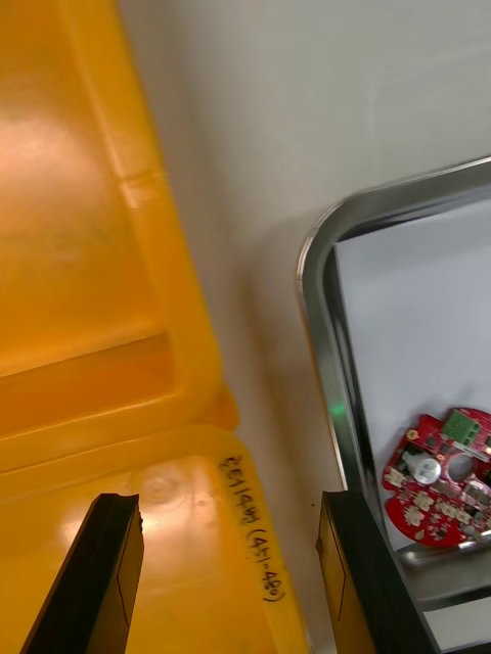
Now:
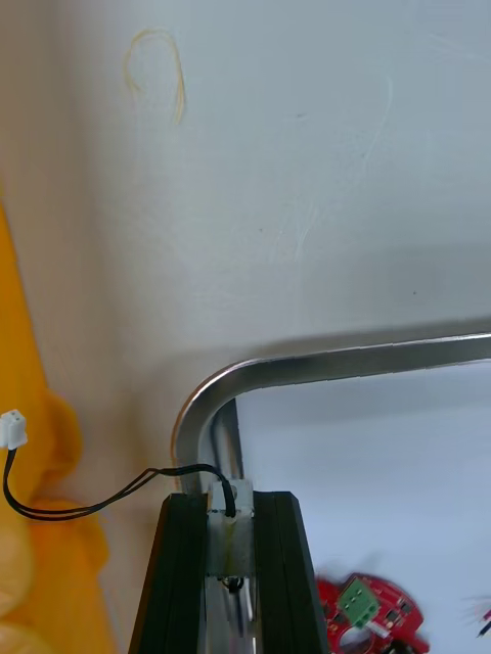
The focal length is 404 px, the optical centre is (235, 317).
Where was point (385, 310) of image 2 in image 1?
[450, 154]
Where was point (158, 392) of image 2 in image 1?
[265, 262]
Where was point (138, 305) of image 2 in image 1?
[241, 183]
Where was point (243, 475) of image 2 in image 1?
[347, 326]
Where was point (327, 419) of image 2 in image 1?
[413, 262]
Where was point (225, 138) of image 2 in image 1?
[297, 20]
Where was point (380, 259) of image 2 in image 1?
[440, 107]
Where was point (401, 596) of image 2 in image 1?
out of view
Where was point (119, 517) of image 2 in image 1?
[243, 385]
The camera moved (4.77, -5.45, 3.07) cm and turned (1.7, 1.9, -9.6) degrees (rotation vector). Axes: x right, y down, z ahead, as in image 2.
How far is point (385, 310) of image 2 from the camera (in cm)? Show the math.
Same point in image 1: (450, 154)
Lens distortion: small
Corrected for the turn = (450, 154) rotated by (-1.7, -1.9, 9.6) degrees = (453, 206)
Parallax in y = 206 - 310 = -104 px
Pixels from centre = 206 - 317 = -111 px
Depth = (focal length * move down - pixels from centre * move ahead) / parallax = (404 * (-5.45) - (-111) * 3.07) / (-104) = (-2201.8 - (-340.77)) / (-104) = -1861.03 / (-104) = 17.9 cm
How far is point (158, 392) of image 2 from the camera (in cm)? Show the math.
Same point in image 1: (265, 262)
Lens distortion: small
Corrected for the turn = (265, 262) rotated by (-1.7, -1.9, 9.6) degrees = (259, 279)
Parallax in y = 279 - 392 = -113 px
Pixels from centre = 279 - 317 = -38 px
Depth = (focal length * move down - pixels from centre * move ahead) / parallax = (404 * (-5.45) - (-38) * 3.07) / (-113) = (-2201.8 - (-116.66)) / (-113) = -2085.14 / (-113) = 18.5 cm
